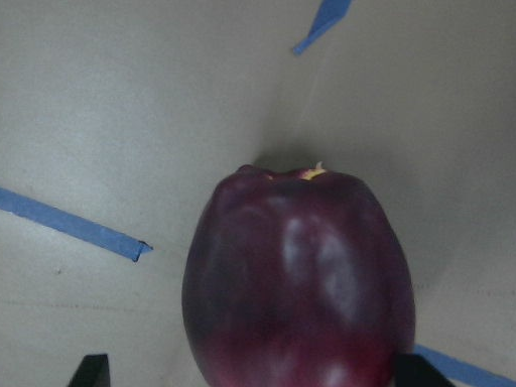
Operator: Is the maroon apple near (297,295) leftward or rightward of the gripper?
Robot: right
